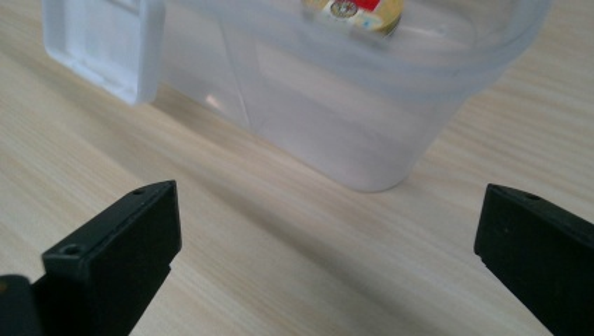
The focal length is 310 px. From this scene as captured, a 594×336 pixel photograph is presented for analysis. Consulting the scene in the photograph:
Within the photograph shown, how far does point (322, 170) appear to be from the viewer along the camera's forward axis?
182 mm

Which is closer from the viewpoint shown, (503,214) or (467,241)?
(503,214)

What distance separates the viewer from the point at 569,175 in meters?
0.178

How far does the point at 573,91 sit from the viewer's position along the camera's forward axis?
0.204m

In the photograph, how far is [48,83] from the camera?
0.705ft

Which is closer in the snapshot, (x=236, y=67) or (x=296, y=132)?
(x=296, y=132)

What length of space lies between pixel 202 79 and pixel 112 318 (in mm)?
181

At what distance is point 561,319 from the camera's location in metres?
0.068

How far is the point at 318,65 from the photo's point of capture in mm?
218

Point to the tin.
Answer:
(353,10)

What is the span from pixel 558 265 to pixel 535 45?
0.741 ft

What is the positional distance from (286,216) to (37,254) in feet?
0.444

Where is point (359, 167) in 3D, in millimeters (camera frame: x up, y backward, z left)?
(0, -182, -38)

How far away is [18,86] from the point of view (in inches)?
8.45

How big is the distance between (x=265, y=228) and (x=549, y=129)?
18.8 cm

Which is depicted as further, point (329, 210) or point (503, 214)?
point (329, 210)

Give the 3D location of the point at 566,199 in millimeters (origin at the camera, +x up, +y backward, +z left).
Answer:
(-18, -171, -153)

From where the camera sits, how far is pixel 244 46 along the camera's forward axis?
8.93 inches
